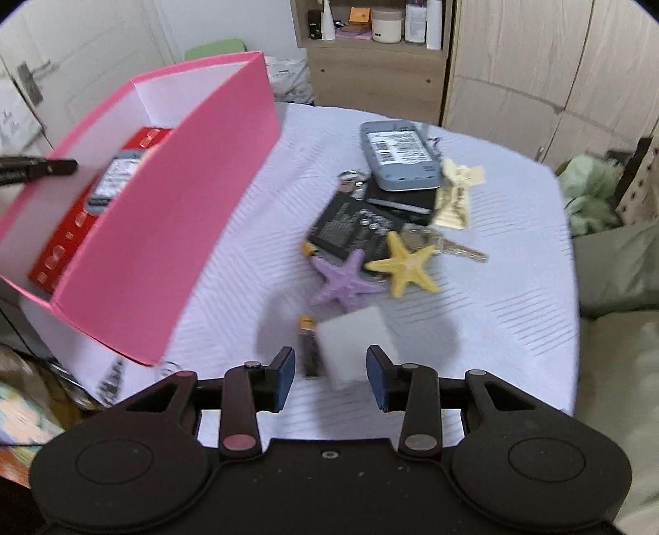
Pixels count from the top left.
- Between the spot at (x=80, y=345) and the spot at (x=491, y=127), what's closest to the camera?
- The spot at (x=80, y=345), by the look of it.
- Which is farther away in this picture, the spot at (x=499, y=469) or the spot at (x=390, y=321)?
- The spot at (x=390, y=321).
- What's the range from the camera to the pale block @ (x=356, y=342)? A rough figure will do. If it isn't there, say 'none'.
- It's 18 cm away.
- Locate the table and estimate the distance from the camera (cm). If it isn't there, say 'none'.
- (x=494, y=313), 20 cm
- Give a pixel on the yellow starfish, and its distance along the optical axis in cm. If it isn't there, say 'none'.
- (x=406, y=266), 21 cm
